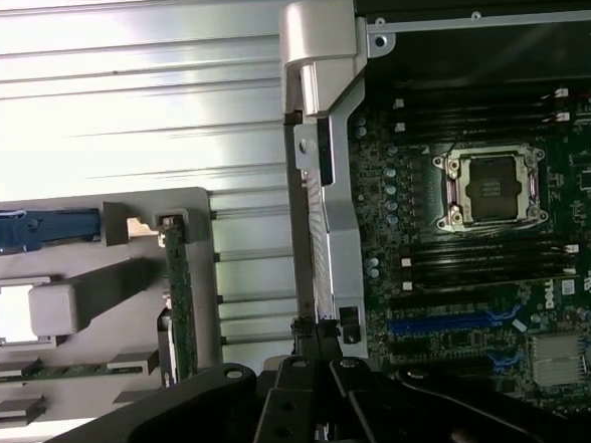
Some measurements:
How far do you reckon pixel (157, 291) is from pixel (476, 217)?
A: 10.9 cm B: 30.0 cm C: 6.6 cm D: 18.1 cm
B

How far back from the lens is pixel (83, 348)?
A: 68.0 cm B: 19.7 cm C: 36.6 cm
C

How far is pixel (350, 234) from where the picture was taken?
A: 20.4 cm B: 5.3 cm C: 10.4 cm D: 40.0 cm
A

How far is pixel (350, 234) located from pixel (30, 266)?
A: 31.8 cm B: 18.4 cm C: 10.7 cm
A

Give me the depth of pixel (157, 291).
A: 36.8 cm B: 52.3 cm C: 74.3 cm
A

